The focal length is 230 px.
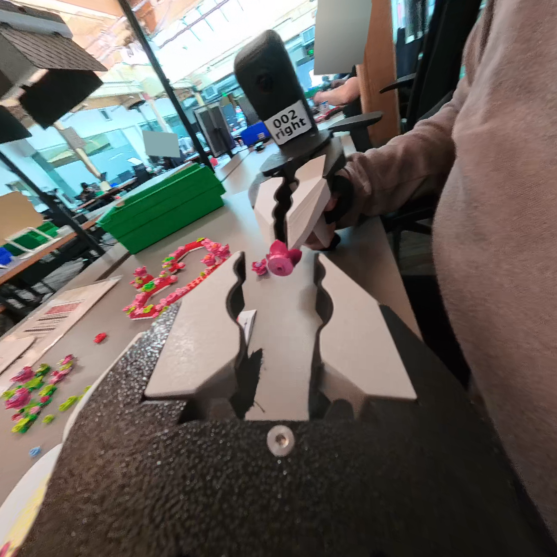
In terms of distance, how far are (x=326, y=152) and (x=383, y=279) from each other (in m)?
0.122

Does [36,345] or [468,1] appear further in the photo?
[468,1]

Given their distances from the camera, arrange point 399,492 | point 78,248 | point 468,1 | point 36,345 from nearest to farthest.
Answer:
point 399,492
point 36,345
point 468,1
point 78,248

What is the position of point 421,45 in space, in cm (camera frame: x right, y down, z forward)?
(79.0, -128.6, 128.9)

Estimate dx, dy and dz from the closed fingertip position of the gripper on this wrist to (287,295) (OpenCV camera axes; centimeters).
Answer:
(0.9, 3.3, 9.8)

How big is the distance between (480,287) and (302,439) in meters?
0.118

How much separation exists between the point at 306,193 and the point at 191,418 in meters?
0.145

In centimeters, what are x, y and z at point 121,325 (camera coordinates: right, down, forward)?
(-22.6, 6.8, 33.6)

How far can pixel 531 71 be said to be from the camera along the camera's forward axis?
0.372 feet

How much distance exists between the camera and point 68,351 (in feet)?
1.102

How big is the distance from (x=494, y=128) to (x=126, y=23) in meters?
7.184

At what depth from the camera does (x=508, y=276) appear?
10.1 centimetres

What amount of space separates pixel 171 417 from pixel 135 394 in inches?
0.52

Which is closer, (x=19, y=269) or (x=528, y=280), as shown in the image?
(x=528, y=280)

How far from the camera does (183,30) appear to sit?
16.122ft

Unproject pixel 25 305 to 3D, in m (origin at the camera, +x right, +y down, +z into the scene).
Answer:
(-3.561, 0.381, 3.284)

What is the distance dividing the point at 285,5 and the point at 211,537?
279.45 inches

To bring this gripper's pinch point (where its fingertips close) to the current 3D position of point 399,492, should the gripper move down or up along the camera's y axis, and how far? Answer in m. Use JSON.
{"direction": "down", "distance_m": 0.054}

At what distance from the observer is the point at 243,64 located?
18.5cm

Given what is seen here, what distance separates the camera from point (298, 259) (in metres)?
0.146

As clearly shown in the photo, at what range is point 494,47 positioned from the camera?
0.140 metres

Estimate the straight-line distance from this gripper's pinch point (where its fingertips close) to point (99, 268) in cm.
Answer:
65.3

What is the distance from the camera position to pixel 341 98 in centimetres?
140.4

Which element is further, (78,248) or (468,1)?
(78,248)

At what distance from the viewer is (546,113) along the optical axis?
0.105m

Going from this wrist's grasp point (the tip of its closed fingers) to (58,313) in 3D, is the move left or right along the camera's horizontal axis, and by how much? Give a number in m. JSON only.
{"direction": "left", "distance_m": 0.436}

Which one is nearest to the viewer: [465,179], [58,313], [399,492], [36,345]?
[399,492]
